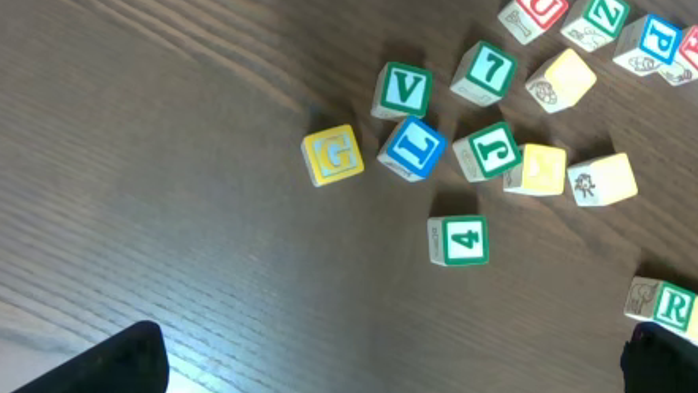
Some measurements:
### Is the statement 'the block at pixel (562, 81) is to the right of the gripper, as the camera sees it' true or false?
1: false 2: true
2

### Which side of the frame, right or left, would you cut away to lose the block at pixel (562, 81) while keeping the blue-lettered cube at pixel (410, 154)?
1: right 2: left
1

